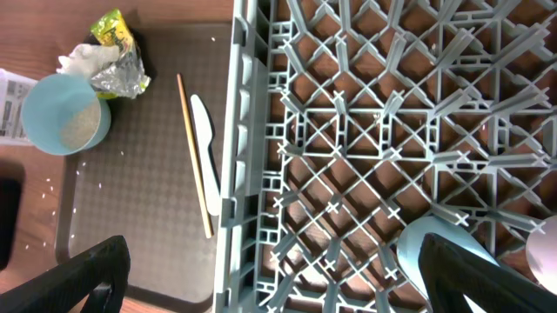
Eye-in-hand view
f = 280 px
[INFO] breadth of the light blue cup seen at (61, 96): 0.113m
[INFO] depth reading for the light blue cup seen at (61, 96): 0.424m
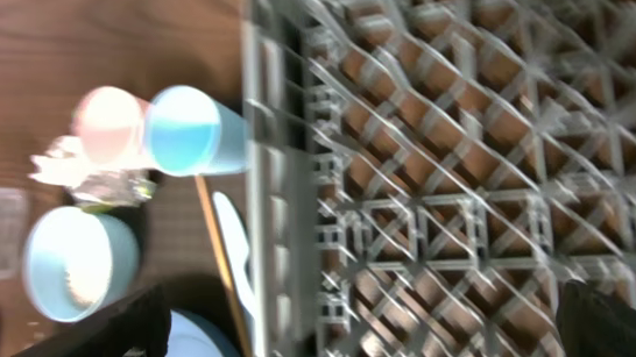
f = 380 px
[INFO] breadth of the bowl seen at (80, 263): 0.119m
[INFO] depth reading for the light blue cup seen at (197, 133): 0.365m
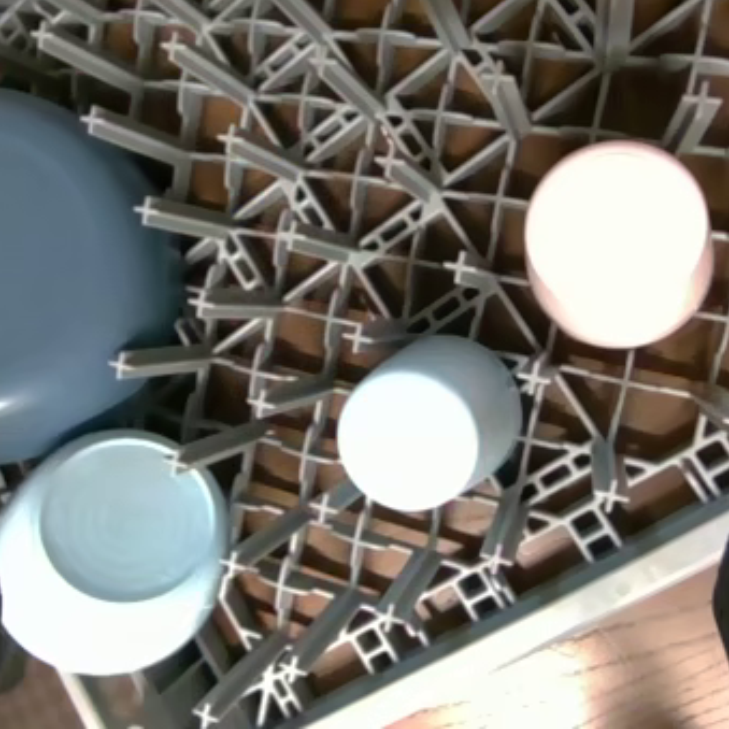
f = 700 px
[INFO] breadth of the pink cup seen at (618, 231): 0.058m
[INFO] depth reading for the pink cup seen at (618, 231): 0.230m
